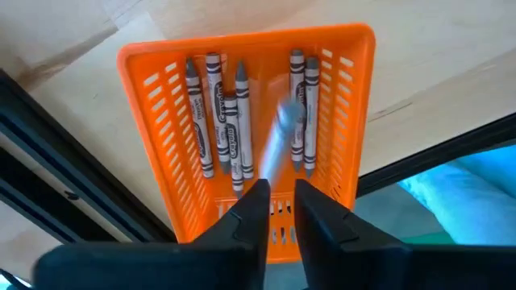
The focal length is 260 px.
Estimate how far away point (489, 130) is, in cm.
20.4
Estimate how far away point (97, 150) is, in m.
0.204
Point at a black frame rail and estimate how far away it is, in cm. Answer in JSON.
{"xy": [29, 126], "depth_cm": 17.4}
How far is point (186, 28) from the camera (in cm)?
16.1
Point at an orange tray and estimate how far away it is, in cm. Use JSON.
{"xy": [197, 196], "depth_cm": 19.2}
